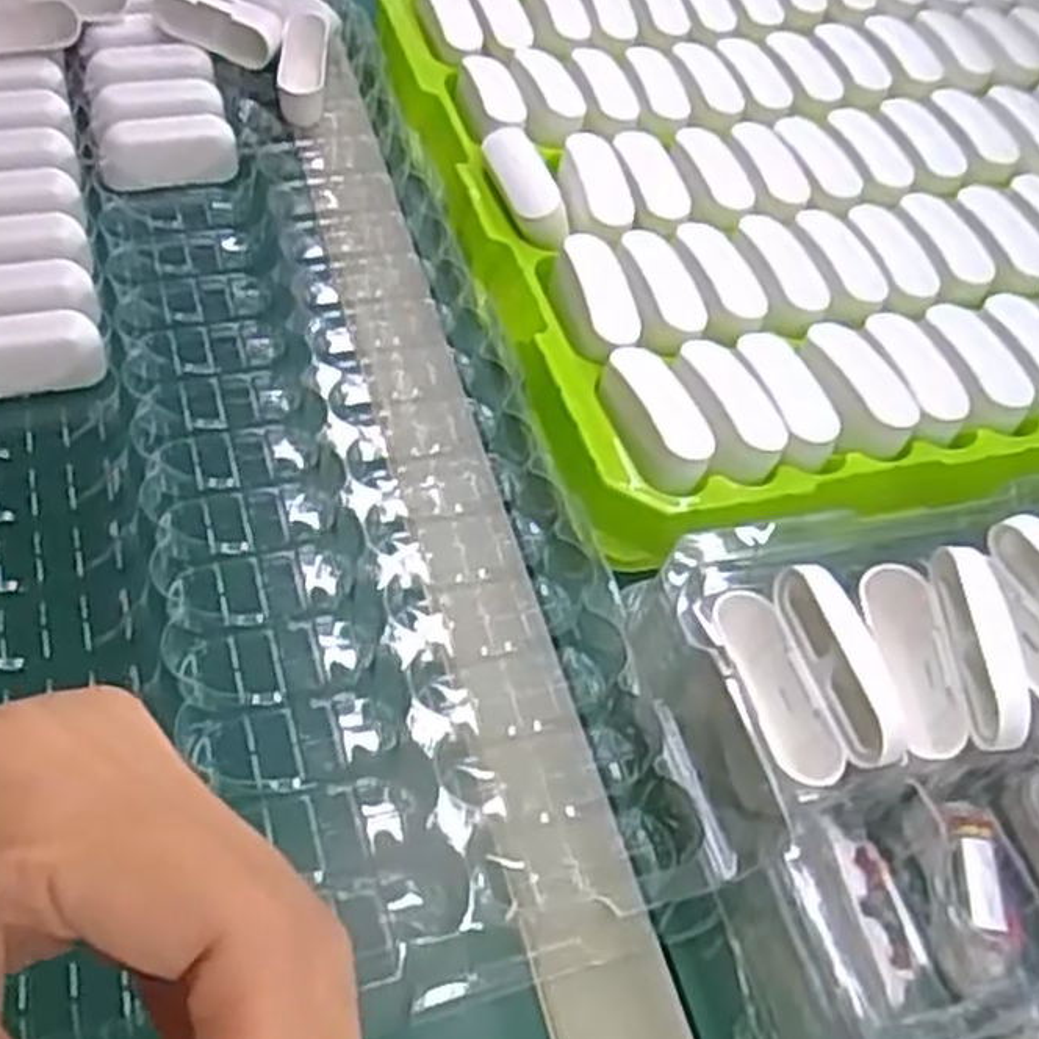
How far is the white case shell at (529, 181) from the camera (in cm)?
51.5
